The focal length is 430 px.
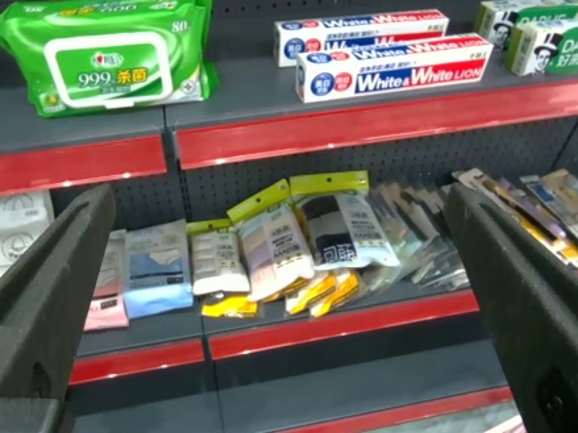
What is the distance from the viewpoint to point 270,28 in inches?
24.33

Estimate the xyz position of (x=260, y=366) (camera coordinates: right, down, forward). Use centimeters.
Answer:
(-7.4, 36.6, 105.1)

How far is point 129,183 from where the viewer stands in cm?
78.7

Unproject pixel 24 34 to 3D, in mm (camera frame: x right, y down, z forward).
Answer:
(-245, -169, 374)

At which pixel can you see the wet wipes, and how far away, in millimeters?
(108,50), 397 millimeters

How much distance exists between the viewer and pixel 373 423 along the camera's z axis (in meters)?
1.007

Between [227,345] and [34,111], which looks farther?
[227,345]

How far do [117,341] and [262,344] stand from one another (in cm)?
24.3

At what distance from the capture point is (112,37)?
391 mm

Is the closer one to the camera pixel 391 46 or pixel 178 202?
pixel 391 46

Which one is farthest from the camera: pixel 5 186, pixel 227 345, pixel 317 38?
pixel 227 345

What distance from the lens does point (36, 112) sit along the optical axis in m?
0.450

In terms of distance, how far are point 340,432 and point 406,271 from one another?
45.4 centimetres

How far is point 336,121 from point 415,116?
88mm

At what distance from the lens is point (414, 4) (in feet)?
2.249

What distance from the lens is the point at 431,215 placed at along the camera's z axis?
2.791 feet

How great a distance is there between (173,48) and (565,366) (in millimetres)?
418

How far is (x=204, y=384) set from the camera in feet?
3.336
